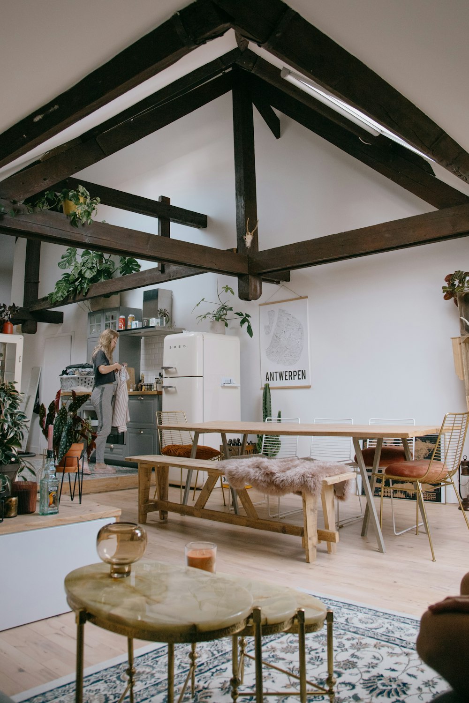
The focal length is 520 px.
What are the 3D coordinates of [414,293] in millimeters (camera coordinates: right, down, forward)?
(1942, -625, 5594)

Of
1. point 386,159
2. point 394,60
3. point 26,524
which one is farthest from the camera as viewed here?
point 386,159

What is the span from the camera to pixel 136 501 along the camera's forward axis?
5.29 meters

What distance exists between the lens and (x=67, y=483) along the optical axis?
4859 mm

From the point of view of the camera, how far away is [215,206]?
7.73m

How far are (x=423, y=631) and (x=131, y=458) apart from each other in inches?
139

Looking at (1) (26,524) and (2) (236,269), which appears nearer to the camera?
(1) (26,524)

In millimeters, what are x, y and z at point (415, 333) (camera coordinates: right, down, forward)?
(1948, -194, 5566)

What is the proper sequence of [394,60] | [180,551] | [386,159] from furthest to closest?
[386,159] → [180,551] → [394,60]

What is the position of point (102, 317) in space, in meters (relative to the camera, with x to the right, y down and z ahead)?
(-2.22, -0.56, 8.69)

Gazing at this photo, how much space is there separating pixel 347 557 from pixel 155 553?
1.25m

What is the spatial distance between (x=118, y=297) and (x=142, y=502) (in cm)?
496

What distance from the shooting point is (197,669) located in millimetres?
1884

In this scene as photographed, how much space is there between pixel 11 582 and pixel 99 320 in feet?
22.1

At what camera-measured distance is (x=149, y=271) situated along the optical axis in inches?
275

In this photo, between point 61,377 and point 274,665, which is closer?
point 274,665

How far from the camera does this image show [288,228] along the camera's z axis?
6.74 metres

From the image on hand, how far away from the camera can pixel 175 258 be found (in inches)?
211

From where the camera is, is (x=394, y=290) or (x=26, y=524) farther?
(x=394, y=290)

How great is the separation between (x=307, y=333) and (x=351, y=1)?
431cm

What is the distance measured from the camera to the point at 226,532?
13.4 feet

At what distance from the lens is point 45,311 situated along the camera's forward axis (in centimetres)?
988

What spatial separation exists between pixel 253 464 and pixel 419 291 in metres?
3.05
